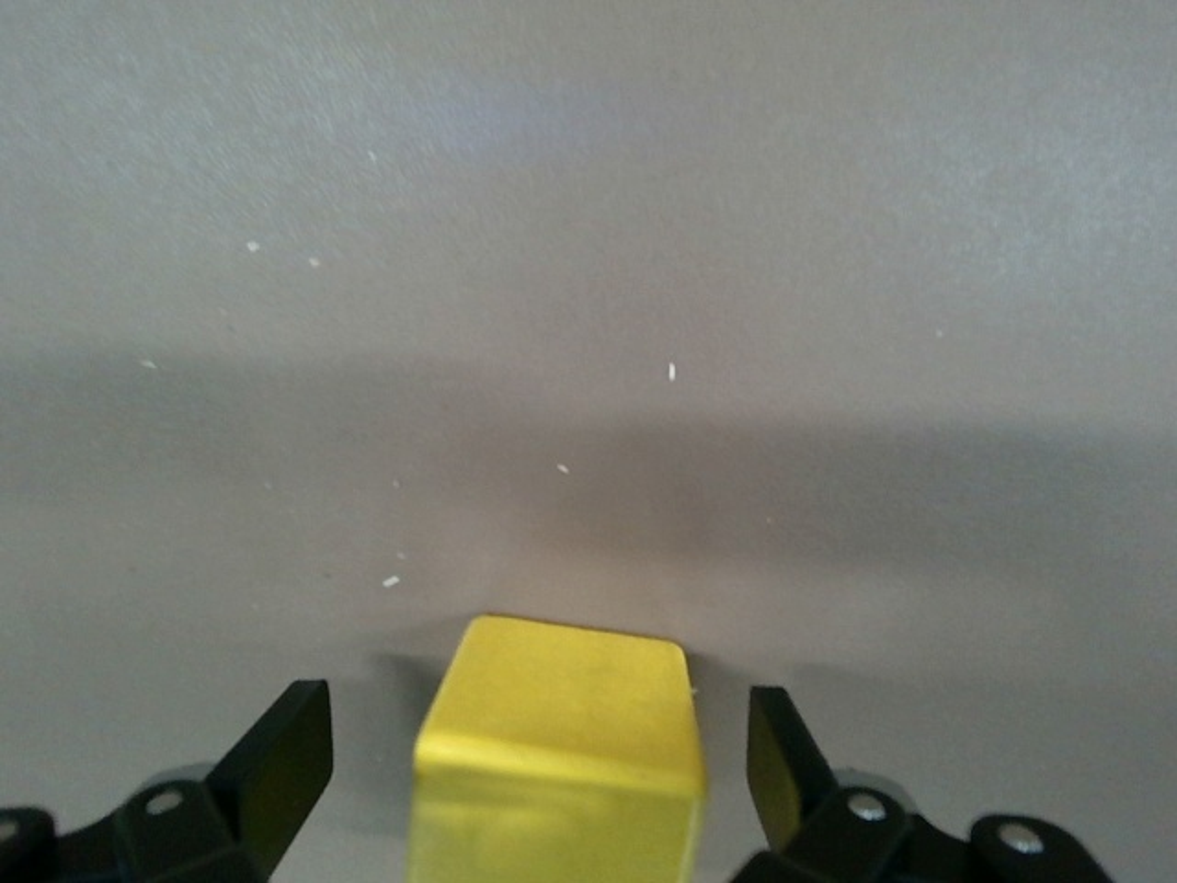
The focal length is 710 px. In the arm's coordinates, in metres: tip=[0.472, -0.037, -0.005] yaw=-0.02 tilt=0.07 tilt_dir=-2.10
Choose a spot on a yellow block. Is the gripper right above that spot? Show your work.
Yellow block: pixel (558, 758)
Where the gripper would land: (546, 703)
Offset right in the picture ≈ 0.006 m
Offset up in the picture ≈ 0.015 m (measured in the arm's xy plane; from this camera angle, the point appears below the landing spot)
Picture right, in the arm's axes = (cos(yaw), sin(yaw)) = (cos(-0.02), sin(-0.02)) = (1.000, -0.020)
Picture up, in the arm's axes = (-sin(yaw), cos(yaw)) = (0.020, 1.000)
Move = offset right * picture right + offset up * picture up = 0.006 * (1.000, -0.020) + 0.015 * (0.020, 1.000) = (0.006, 0.015) m
New position = tip + move = (0.472, -0.037) + (0.006, 0.015) = (0.478, -0.022) m
Length of the move = sqrt(0.006^2 + 0.015^2) = 0.016 m
Lined up (within 0.02 m)? 0.016 < 0.02, so yes
